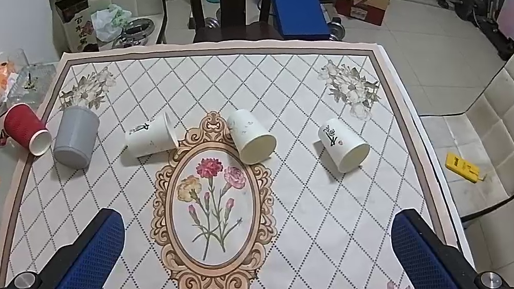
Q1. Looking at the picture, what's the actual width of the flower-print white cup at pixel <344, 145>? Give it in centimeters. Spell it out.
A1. six centimetres

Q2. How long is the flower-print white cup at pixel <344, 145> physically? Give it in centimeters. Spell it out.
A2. ten centimetres

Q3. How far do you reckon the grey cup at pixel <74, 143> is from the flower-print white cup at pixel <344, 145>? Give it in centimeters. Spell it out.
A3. forty-nine centimetres

